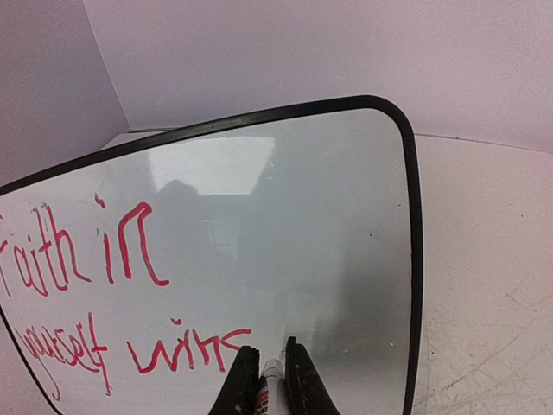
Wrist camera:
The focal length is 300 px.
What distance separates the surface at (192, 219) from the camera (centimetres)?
12.5 cm.
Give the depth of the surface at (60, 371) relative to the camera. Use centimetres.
16.2 cm.
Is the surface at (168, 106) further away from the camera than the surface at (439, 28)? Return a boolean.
True
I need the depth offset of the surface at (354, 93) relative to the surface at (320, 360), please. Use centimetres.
36.5 cm.
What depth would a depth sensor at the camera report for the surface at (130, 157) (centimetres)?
12.3 cm.
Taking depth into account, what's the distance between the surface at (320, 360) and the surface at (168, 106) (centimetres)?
70.5 cm.
